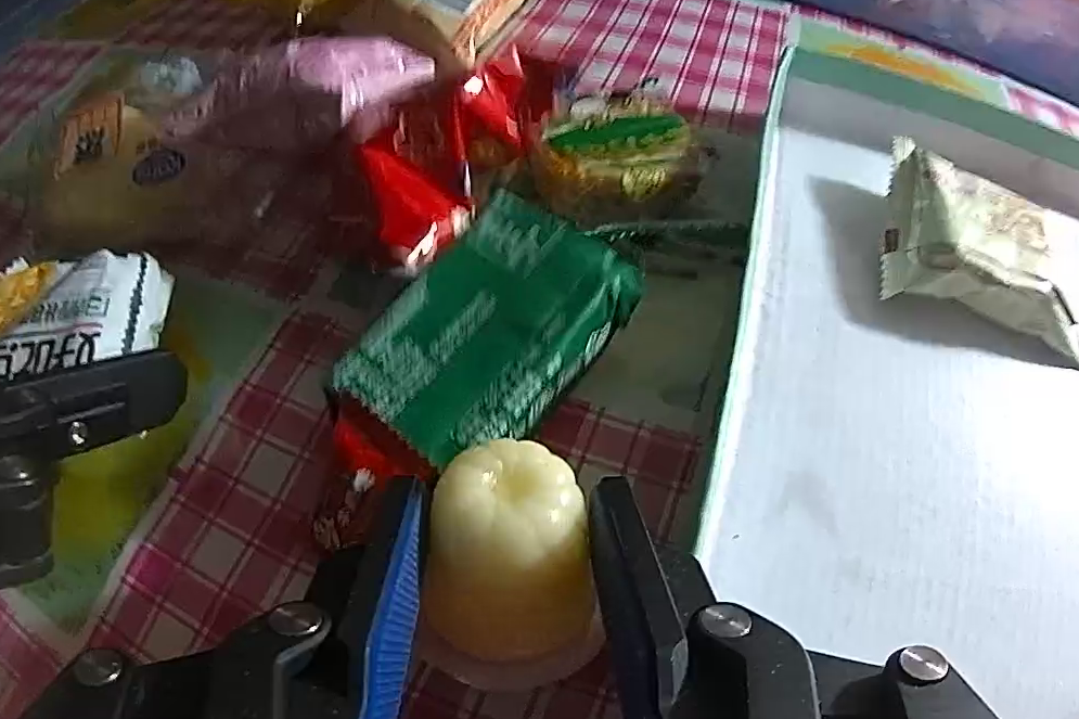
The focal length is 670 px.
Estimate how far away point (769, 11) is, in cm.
29.7
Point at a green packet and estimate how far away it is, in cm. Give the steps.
Position in the image: (467, 359)
Edge pixels: (400, 436), (580, 231)
Apparent size = √((580 − 400)² + (436 − 231)²) = 273 px
True size ≈ 6.3 cm
Depth = focal length × true size ÷ apparent size = 670 × 6.3 ÷ 273 = 15.5 cm
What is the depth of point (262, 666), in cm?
6.7
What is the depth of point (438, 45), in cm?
24.8
